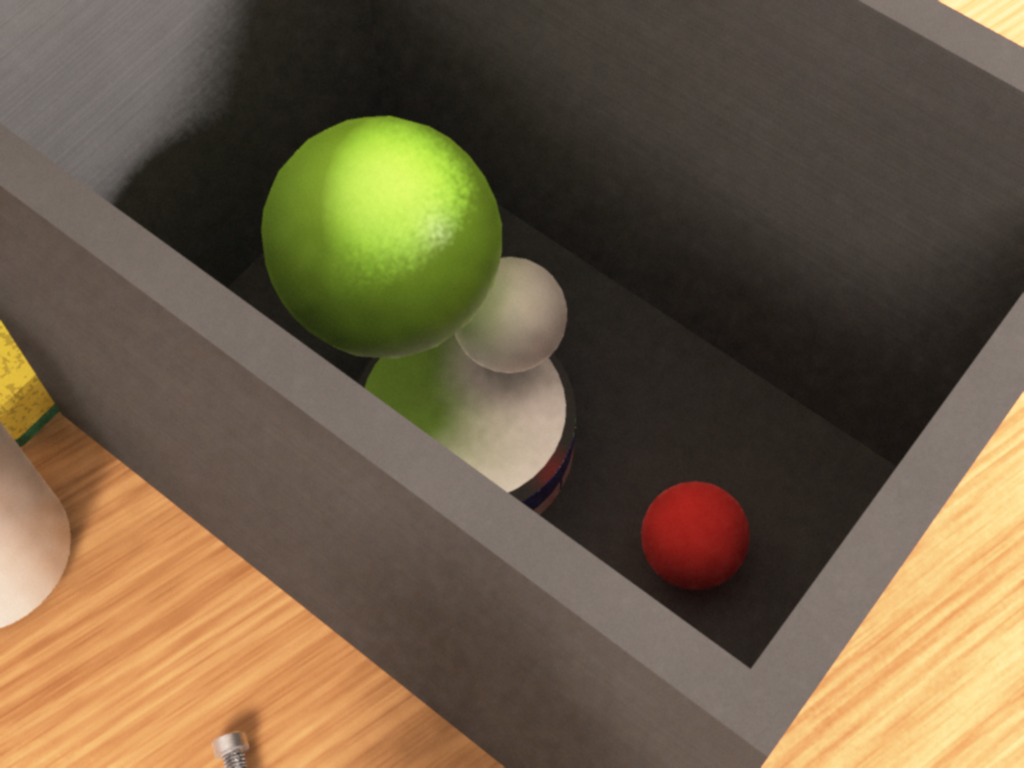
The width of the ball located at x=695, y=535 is 3.9 centimeters.
